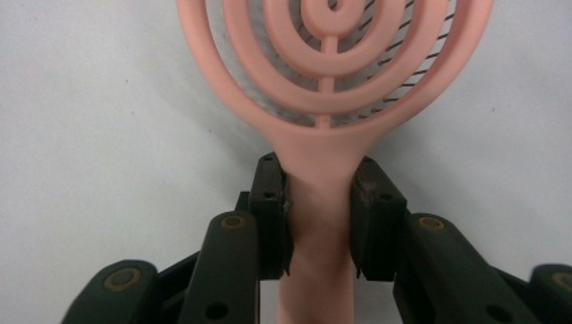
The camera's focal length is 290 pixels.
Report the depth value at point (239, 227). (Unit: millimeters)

~63mm

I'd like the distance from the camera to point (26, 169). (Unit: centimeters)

~10cm

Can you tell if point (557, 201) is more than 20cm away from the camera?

no

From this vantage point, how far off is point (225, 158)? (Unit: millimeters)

~105mm

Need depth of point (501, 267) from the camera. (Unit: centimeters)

~12cm

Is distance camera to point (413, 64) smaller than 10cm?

yes

